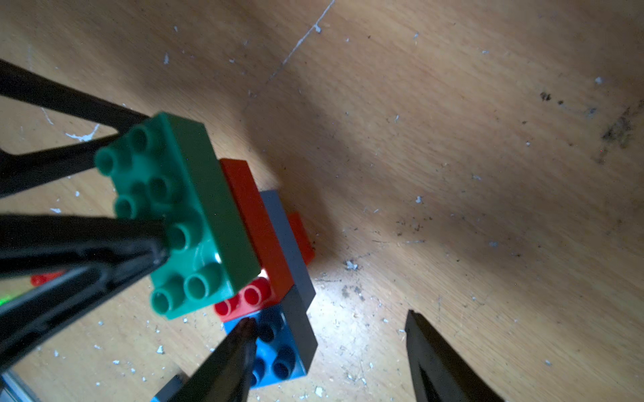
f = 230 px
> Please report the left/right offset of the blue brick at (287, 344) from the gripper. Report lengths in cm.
Left 1.6 cm.
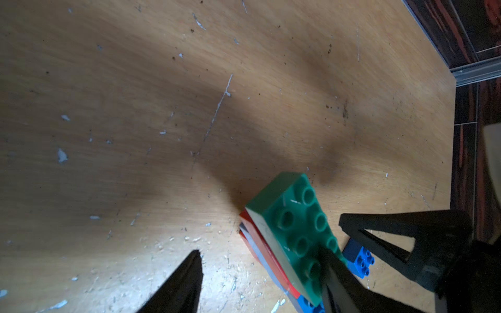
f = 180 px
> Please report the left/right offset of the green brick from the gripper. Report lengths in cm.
Right 1.5 cm.
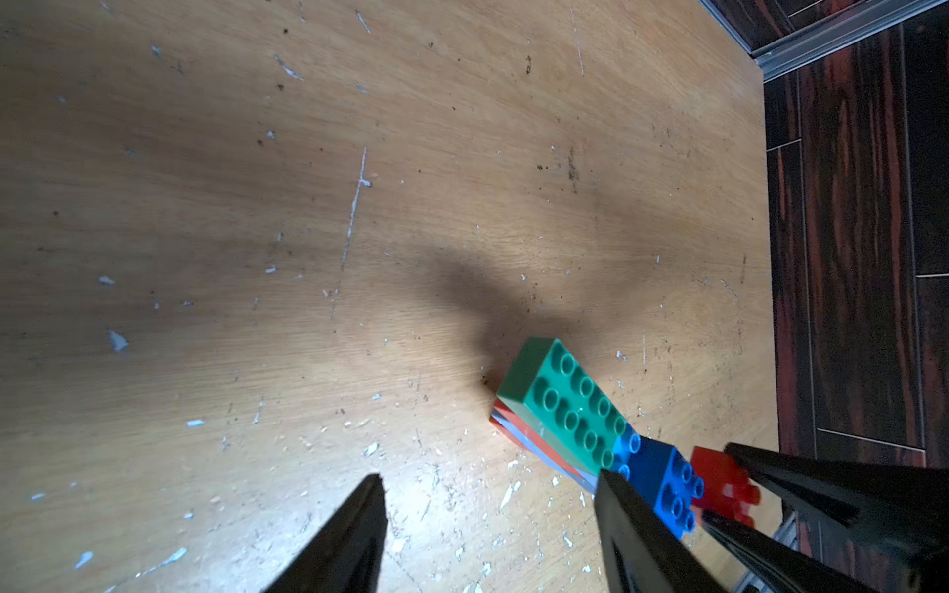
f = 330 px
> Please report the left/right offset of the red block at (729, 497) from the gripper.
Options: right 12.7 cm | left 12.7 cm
right 12.7 cm
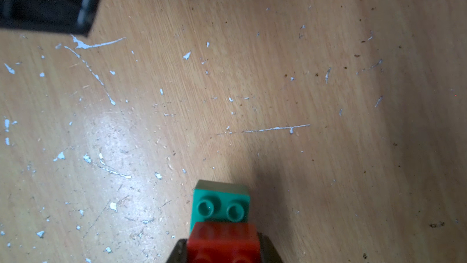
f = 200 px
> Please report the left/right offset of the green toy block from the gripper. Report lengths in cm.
Right 0.3 cm.
